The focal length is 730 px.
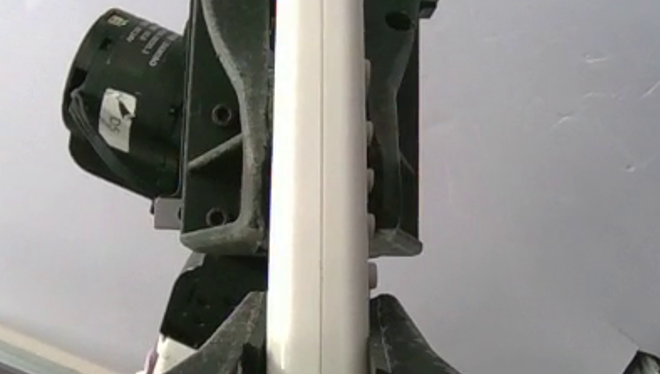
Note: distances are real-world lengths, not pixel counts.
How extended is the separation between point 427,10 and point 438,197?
1.644ft

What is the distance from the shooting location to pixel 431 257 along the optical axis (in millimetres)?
742

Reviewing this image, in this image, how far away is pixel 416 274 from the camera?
2.459ft

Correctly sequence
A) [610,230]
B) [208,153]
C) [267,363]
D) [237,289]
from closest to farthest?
[267,363] → [208,153] → [237,289] → [610,230]

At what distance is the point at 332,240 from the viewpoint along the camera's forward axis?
4.56 inches

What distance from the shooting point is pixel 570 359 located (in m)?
0.758

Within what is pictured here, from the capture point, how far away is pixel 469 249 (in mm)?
734

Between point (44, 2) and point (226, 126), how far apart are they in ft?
1.905

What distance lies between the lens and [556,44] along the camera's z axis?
664 mm

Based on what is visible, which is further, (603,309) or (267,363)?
(603,309)

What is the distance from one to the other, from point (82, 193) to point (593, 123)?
0.517 metres

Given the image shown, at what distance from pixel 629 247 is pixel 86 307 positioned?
0.581 m

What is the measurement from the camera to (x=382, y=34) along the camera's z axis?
0.633 ft

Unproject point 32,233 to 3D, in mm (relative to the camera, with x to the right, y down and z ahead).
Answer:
(-317, 51, 786)

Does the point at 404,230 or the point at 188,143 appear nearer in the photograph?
the point at 404,230

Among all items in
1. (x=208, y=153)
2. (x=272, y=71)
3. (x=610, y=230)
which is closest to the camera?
(x=272, y=71)

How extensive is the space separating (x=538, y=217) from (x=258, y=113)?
23.34 inches

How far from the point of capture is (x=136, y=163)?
0.299 metres

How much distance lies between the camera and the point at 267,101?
0.552 feet

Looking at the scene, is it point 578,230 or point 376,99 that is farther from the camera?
point 578,230

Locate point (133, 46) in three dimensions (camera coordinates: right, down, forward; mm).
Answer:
(-77, -55, 291)

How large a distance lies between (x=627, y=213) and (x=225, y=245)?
1.978ft

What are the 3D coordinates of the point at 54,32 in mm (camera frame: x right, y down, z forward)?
(-264, -147, 716)
